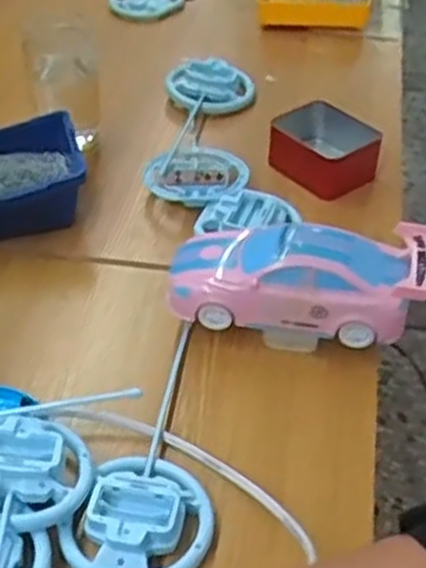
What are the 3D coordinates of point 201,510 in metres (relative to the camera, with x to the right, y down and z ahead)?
(-0.008, 0.153, 0.560)

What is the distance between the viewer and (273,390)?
666 millimetres

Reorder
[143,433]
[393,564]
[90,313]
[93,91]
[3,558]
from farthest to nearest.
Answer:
1. [93,91]
2. [90,313]
3. [143,433]
4. [3,558]
5. [393,564]

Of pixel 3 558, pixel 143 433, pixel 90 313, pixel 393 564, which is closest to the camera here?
pixel 393 564

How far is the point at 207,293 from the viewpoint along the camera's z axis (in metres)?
0.647

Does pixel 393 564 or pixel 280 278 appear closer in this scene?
pixel 393 564

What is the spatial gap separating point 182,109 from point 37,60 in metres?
0.163

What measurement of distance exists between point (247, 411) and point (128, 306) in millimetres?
145

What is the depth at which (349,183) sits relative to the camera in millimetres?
803

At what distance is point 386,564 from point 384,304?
0.334 metres

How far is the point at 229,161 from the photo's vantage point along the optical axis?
797 mm

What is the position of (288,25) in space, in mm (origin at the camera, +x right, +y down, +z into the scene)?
(85, -295, 974)

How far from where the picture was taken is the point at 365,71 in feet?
3.060

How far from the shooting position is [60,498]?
54.5 cm

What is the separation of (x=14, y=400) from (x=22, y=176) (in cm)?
24.9

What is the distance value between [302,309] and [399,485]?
0.841 meters

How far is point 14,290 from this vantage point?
2.394 ft

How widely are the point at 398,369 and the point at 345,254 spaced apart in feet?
2.980

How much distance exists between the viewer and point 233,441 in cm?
63.8

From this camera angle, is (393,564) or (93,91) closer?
(393,564)

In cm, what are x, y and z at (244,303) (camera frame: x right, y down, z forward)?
(2.4, 1.5, 64.3)

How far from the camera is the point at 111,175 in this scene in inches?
33.75
